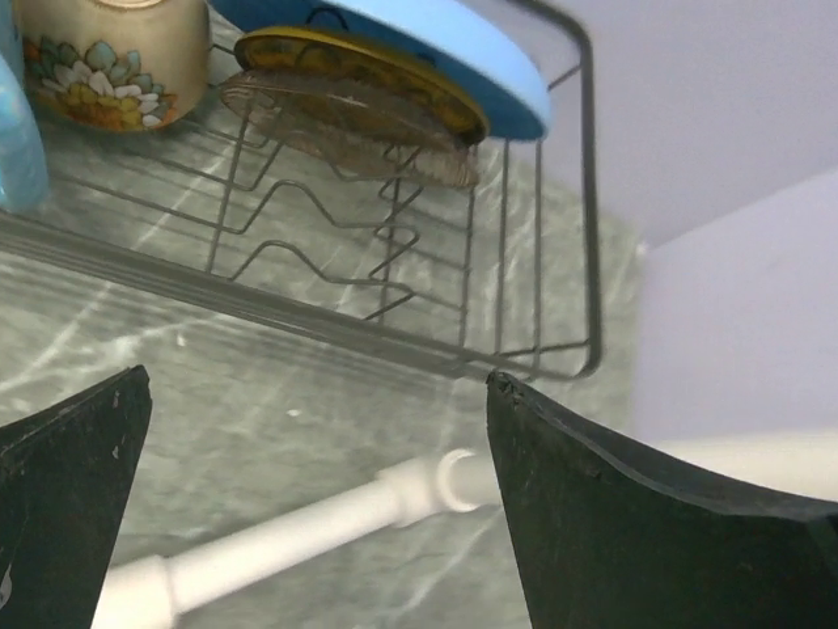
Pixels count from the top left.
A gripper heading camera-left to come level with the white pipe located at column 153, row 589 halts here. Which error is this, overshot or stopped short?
stopped short

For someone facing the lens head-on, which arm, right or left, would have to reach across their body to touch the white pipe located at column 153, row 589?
left

